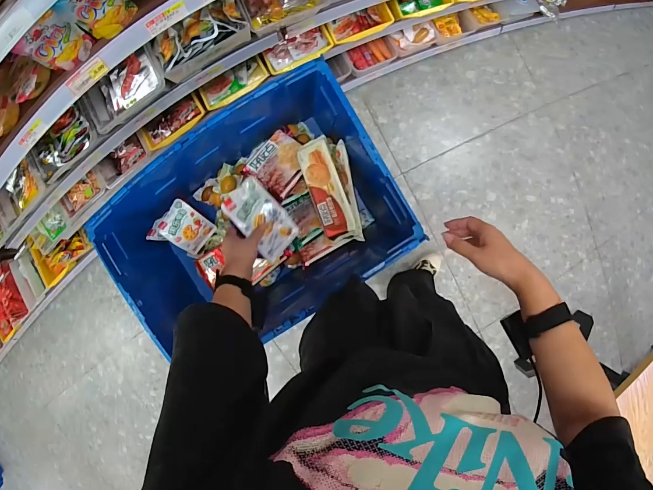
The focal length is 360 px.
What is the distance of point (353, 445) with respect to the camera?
0.769 ft

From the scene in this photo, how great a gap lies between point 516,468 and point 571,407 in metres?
0.149

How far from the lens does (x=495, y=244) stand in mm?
440

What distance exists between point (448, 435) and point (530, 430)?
8.7 cm

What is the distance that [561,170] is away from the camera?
4.442ft

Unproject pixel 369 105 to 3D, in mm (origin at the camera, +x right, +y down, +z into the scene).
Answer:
(150, -553, 1329)

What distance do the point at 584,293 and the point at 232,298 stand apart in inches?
67.38

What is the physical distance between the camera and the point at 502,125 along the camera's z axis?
131.5 centimetres

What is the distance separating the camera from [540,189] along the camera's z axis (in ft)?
4.480

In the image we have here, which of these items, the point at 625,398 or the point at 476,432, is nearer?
the point at 476,432

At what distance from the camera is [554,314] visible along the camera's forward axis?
368 mm

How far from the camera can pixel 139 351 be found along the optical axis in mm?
1405

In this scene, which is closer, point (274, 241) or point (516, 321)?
point (516, 321)

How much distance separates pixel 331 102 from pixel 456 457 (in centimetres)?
63.9

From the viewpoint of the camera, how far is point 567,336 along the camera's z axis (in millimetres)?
342

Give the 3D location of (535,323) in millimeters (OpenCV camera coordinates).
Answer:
(265, 100, 392)

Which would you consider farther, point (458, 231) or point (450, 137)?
point (450, 137)

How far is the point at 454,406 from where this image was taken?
0.954 ft

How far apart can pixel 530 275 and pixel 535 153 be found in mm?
1227

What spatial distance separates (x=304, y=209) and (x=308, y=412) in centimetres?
59.5

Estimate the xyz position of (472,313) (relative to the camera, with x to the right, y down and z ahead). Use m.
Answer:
(0.631, 0.302, 1.450)

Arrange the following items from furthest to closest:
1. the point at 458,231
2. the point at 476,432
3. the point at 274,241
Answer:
the point at 274,241 > the point at 458,231 > the point at 476,432

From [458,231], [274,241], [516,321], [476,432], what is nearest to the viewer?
[476,432]
